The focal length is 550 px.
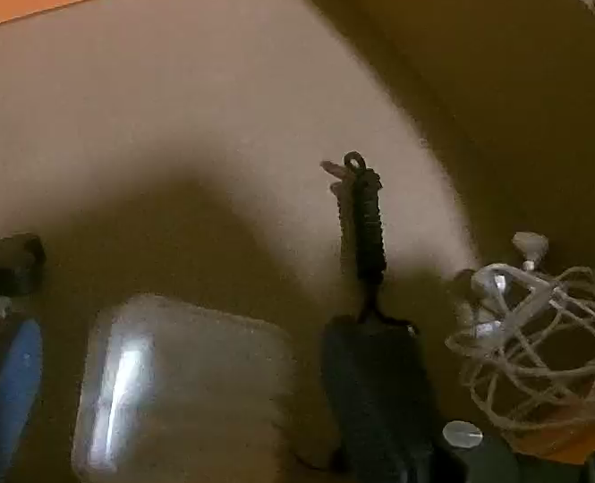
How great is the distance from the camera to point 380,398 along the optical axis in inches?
3.67

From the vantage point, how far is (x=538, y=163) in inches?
8.79

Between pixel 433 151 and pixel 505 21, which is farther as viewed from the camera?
pixel 433 151

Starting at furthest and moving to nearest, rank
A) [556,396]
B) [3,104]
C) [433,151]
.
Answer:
[433,151] > [3,104] > [556,396]

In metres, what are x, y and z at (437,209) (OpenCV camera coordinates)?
(0.060, -0.012, 0.231)

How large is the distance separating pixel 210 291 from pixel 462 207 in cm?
11.5

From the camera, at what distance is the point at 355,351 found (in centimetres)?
10.6

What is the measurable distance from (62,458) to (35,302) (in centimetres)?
5.5

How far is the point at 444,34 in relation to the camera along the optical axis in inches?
9.71

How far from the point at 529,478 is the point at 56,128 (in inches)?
8.20

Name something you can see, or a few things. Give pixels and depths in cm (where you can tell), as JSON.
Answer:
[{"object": "box", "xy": [113, 92], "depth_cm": 22.5}, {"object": "clear case", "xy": [184, 403]}]

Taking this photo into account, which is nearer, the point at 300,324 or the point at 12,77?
the point at 300,324

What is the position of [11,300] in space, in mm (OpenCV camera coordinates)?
(-97, 22, 171)

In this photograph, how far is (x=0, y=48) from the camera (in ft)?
0.731

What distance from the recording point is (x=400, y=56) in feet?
0.892

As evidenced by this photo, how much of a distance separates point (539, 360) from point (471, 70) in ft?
0.428

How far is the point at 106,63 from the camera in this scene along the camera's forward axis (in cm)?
23.1

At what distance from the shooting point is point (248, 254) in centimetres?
20.2
